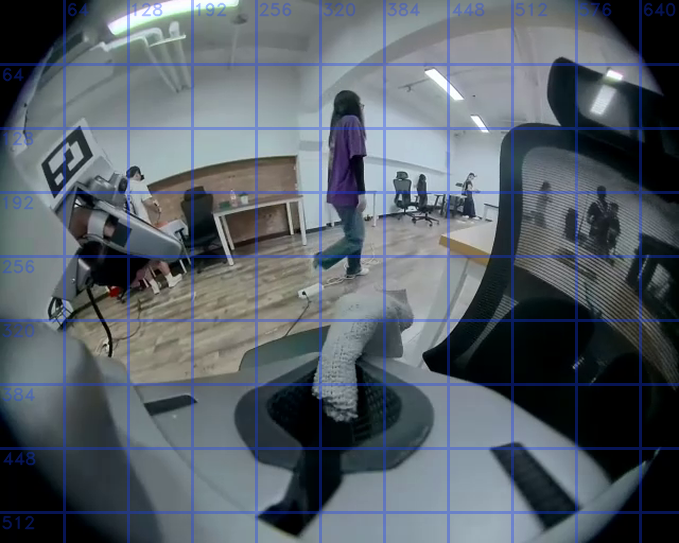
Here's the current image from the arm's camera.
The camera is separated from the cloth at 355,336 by 0.09 m.
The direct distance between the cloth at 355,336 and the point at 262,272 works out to 1.90 m.
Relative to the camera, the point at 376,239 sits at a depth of 2.56 m.
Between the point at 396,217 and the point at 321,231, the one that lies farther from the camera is the point at 396,217.
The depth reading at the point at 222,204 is 1.76 m.
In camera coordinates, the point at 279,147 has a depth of 2.07 m.
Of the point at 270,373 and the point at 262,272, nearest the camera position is the point at 270,373.
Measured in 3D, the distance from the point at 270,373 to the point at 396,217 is 4.38 m.
